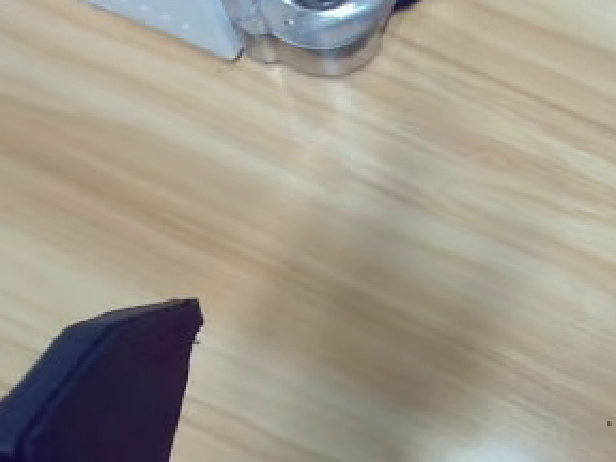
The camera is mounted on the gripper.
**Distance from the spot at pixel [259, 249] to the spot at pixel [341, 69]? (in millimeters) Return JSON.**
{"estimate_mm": 106}

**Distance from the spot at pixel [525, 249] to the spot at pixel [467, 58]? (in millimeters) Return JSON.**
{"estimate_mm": 111}

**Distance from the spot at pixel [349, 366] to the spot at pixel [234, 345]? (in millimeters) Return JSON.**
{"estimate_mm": 59}

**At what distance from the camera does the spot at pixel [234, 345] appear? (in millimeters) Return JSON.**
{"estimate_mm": 328}

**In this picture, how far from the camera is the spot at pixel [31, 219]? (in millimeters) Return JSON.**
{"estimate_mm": 366}

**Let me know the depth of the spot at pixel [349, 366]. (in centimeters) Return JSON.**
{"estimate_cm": 31.5}

